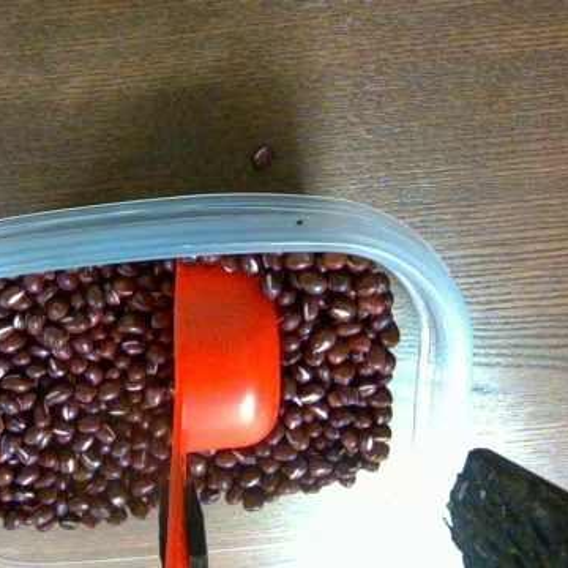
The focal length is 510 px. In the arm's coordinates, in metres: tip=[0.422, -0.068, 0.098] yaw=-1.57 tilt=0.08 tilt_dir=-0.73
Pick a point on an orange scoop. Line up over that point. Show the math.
Orange scoop: pixel (226, 314)
Where the gripper would land: (207, 357)
Gap right in the picture: about 0.006 m
Gap up in the picture: about 0.009 m
Picture right, in the arm's axes = (cos(yaw), sin(yaw)) = (cos(-1.57), sin(-1.57)) = (0.001, -1.000)
Picture up, in the arm's axes = (-sin(yaw), cos(yaw)) = (1.000, 0.001)
Move = gap right * picture right + gap up * picture up = 0.006 * (0.001, -1.000) + 0.009 * (1.000, 0.001) = (0.009, -0.006) m
Goal = tip + move = (0.422, -0.068) + (0.009, -0.006) = (0.431, -0.074) m
Distance to move = sqrt(0.009^2 + (-0.006)^2) = 0.011 m
Lined up before the move (within 0.02 m)? 0.011 < 0.02, so yes
